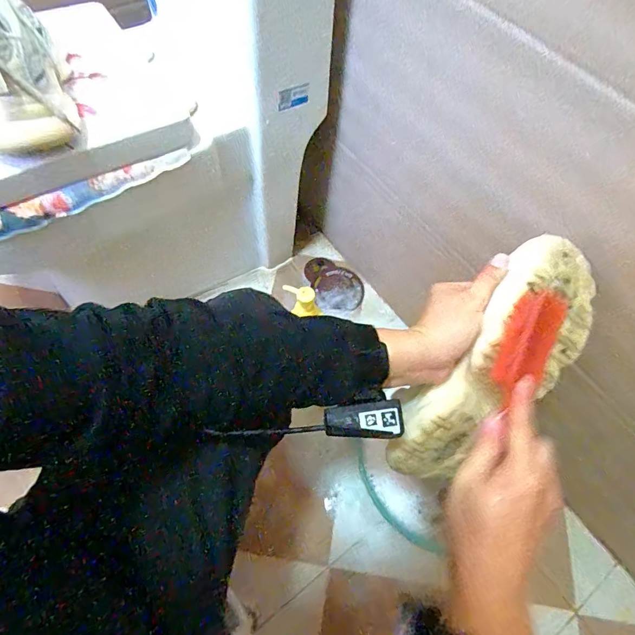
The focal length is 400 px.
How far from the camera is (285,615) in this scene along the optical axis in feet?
2.153

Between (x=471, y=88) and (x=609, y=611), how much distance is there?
909 mm

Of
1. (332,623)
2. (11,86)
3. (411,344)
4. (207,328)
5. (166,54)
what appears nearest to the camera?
(207,328)

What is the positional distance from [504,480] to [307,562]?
531mm

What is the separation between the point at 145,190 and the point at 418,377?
46.0 cm

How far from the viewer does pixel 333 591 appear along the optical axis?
0.670m

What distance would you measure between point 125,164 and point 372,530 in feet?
2.324

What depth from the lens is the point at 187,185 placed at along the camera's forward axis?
0.612 m

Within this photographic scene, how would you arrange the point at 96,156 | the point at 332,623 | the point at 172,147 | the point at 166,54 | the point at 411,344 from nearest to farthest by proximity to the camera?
the point at 411,344 → the point at 96,156 → the point at 172,147 → the point at 332,623 → the point at 166,54

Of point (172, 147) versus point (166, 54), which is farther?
point (166, 54)

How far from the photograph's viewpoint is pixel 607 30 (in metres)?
0.544

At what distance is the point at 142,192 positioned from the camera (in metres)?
0.568

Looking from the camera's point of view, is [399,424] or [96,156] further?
[96,156]

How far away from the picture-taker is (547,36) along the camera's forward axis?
1.857 feet

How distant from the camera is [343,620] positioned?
64.2 cm

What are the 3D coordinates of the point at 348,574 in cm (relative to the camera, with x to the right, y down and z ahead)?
(5.3, 44.1, 68.0)

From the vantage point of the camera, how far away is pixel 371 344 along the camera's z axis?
1.192 feet

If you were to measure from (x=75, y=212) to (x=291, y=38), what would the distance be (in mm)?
375

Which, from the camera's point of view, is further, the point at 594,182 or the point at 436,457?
the point at 594,182

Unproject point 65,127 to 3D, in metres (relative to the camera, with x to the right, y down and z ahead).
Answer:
(-0.290, -0.219, 0.457)

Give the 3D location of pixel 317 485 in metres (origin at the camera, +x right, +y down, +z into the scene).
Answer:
(-0.001, 0.316, 0.745)

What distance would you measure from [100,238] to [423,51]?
1.856 feet

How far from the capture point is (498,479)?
0.299m
